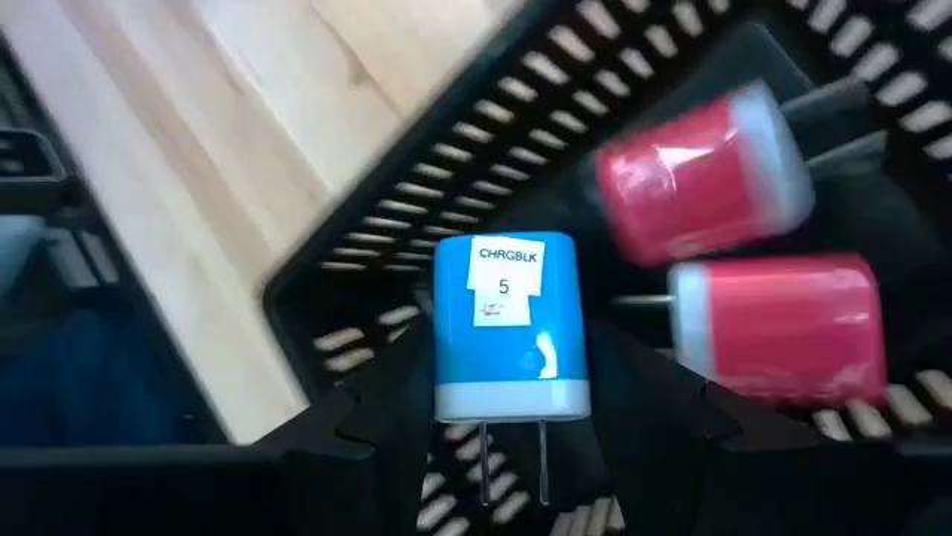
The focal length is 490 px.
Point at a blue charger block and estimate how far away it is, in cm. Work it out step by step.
Location: (507, 305)
Edges: (507, 234), (513, 420)
Size in pixels = √((513 - 507)² + (420 - 234)²) = 186 px
Actual size ≈ 4.0 cm
Distance = focal length · actual size / size in pixels = 490 · 4.0 / 186 = 10.5 cm
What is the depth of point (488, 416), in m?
0.099
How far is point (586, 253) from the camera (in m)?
0.145
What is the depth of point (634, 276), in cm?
13.9
